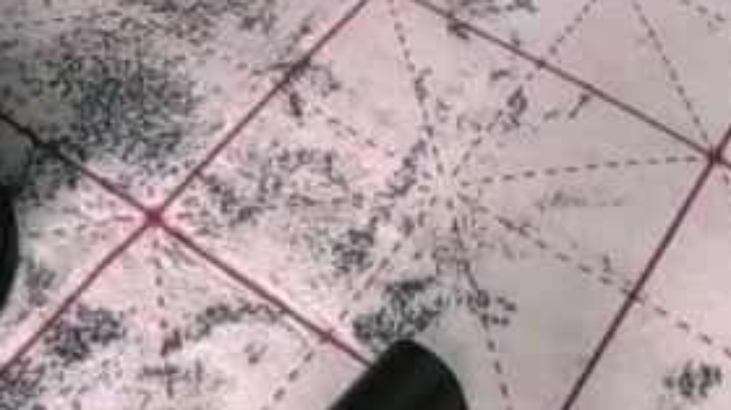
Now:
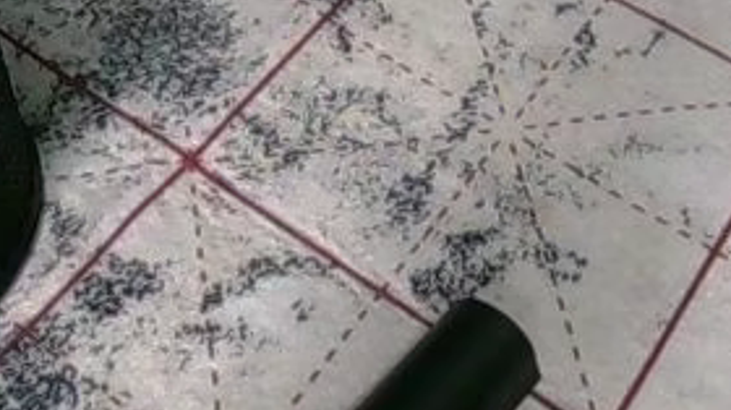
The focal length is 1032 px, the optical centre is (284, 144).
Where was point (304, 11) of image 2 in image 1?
[259, 80]
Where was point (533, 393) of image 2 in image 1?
out of view
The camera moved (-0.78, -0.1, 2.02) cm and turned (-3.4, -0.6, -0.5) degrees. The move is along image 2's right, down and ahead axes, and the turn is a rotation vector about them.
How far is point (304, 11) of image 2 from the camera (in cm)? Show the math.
Match in image 1: (259, 80)
Lens distortion: small
Corrected for the turn = (259, 80) rotated by (3.4, 0.6, 0.5) degrees = (271, 18)
Shift in x = 271 − 304 = -33 px
Pixels from centre = 271 − 284 = -13 px
Depth = (focal length × move right − pixels from centre × move ahead) ÷ shift = (1032 × (-0.78) − (-13) × 2.02) ÷ (-33) = (-804.96 − (-26.26)) ÷ (-33) = -778.7 ÷ (-33) = 23.6 cm
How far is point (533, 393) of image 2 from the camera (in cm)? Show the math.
Match in image 1: out of view, so can't triangulate
Depth ≈ 18.8 cm
